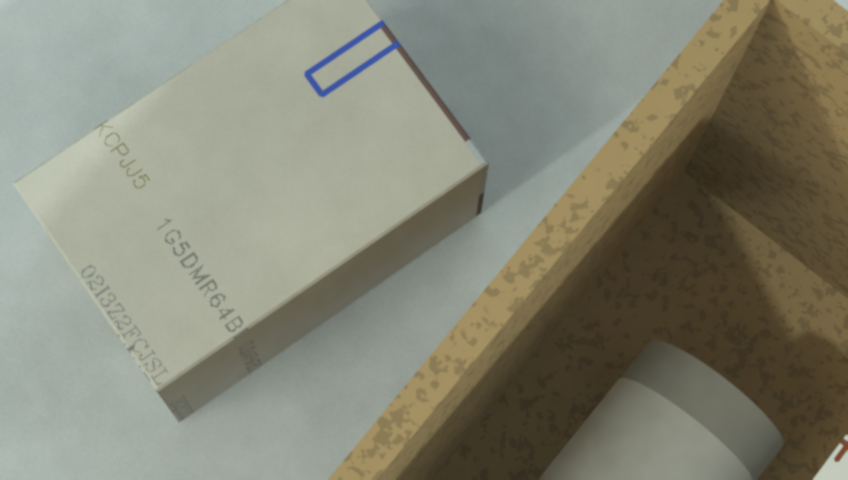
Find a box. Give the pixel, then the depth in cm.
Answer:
(258,194), 61.7 cm

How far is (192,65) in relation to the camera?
2.051 feet

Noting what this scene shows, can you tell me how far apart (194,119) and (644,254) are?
153 millimetres

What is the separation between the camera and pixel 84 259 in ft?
2.007

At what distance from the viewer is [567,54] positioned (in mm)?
694

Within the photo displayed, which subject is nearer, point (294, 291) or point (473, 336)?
point (473, 336)

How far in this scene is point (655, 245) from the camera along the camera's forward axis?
676 mm

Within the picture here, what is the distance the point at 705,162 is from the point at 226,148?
5.91 inches

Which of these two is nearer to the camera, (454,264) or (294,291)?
(294,291)

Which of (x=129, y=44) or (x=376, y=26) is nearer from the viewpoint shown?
(x=376, y=26)

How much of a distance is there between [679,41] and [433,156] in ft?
0.386

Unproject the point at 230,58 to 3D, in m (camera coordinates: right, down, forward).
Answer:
(-0.057, -0.053, 0.626)

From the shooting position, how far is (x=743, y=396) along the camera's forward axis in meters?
0.616

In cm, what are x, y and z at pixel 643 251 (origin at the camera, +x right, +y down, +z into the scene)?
(7.0, 0.4, 67.6)

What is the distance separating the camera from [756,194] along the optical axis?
0.651 m

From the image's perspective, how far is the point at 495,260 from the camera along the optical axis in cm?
67.8

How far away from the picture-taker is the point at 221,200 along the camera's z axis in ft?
2.021

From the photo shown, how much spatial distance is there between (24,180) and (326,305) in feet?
0.328
